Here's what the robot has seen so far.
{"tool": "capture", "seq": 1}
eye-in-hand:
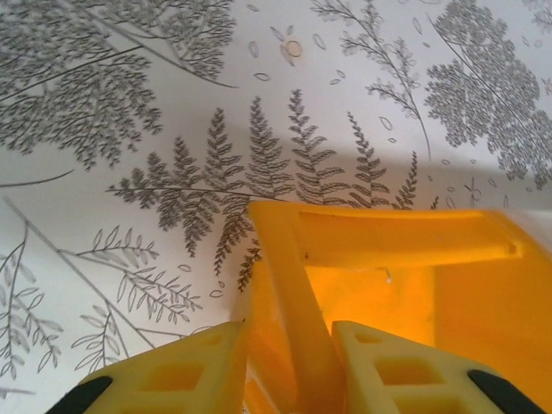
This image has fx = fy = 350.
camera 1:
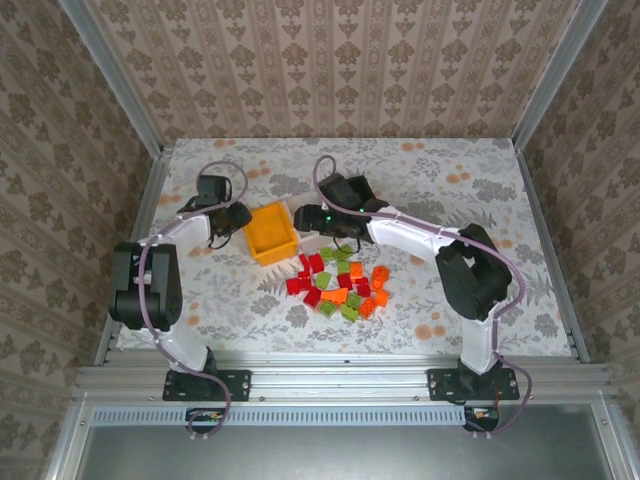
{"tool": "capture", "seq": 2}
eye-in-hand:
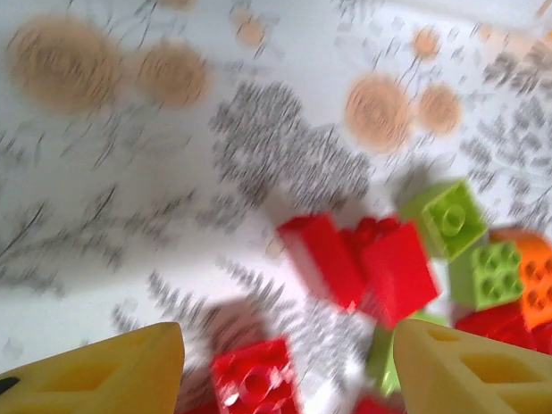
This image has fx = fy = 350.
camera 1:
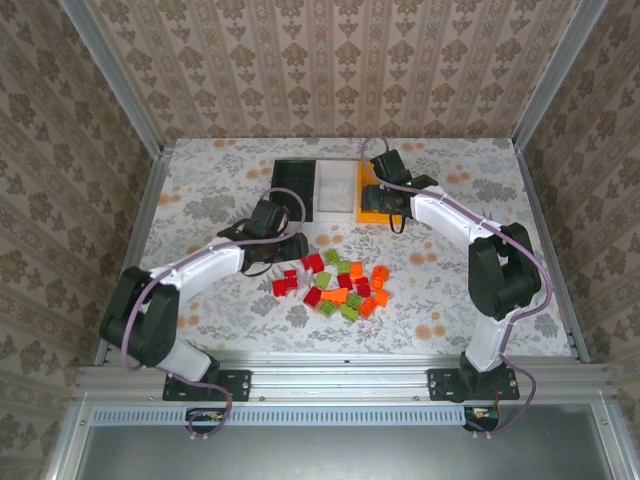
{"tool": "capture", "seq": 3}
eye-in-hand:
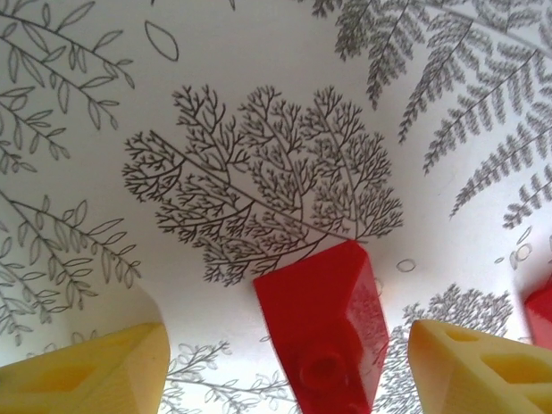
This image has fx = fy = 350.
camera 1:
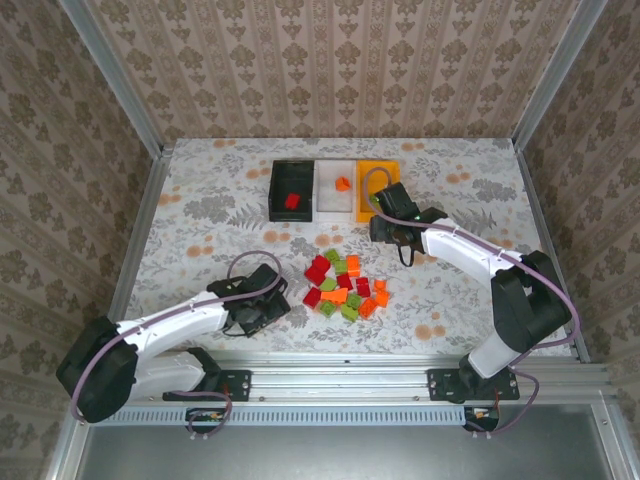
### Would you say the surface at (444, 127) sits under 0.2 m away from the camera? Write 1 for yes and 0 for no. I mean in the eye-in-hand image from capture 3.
1

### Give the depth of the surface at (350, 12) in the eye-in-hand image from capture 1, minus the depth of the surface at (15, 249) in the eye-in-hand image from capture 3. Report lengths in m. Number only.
0.089

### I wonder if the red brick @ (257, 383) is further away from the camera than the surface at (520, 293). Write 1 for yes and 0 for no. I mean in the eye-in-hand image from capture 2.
0

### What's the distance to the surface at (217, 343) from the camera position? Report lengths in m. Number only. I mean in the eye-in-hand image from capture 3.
0.101

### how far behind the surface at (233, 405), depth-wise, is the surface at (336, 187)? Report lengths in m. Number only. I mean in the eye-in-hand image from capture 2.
0.040

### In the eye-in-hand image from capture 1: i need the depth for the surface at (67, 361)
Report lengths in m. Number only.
0.124

